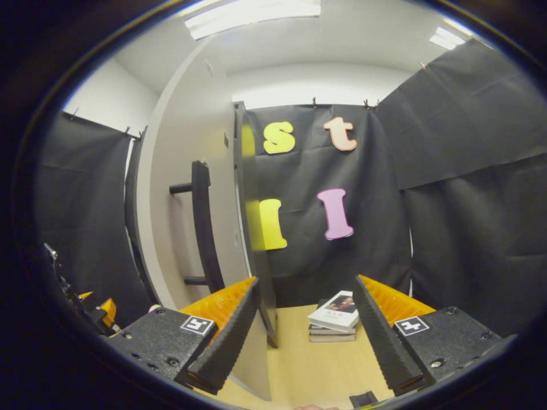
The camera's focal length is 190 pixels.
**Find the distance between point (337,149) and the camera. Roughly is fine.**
~0.95 m.

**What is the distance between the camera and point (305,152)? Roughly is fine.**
~0.98 m.

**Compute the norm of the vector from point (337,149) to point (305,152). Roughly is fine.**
~0.19 m.

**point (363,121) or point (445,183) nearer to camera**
Point (445,183).

